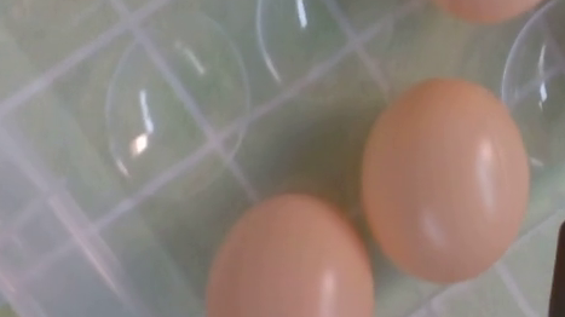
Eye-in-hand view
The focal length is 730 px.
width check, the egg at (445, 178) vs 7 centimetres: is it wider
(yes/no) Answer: No
